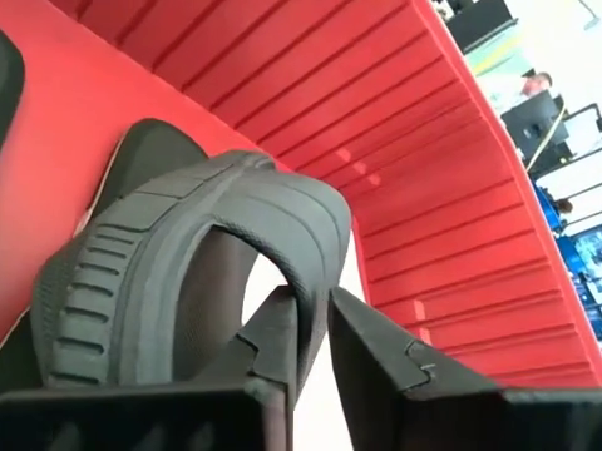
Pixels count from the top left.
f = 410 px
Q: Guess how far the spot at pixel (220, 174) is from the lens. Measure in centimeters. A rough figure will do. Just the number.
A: 13
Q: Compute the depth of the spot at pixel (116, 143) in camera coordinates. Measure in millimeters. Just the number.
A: 283
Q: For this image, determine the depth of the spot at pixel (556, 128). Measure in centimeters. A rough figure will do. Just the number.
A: 406
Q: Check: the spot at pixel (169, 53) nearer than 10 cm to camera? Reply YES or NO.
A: NO
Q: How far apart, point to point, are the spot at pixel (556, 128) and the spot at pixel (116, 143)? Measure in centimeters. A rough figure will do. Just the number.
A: 466
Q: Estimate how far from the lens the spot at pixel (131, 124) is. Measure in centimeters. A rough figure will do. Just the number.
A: 30
